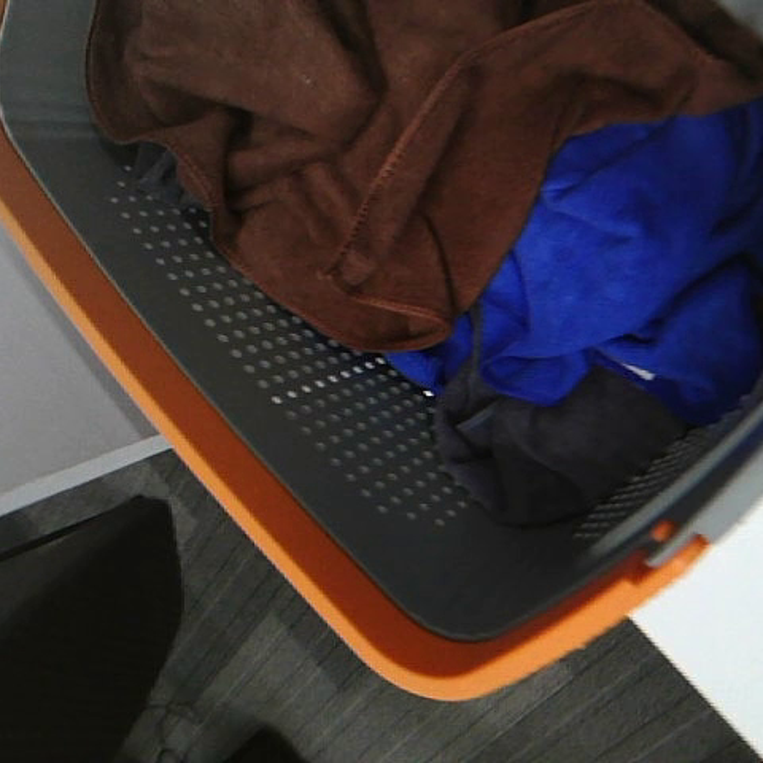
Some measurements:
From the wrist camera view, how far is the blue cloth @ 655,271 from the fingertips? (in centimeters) 23.0cm
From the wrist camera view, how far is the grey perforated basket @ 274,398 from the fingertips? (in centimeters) 28.2cm
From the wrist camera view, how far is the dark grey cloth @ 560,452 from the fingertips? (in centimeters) 26.1cm
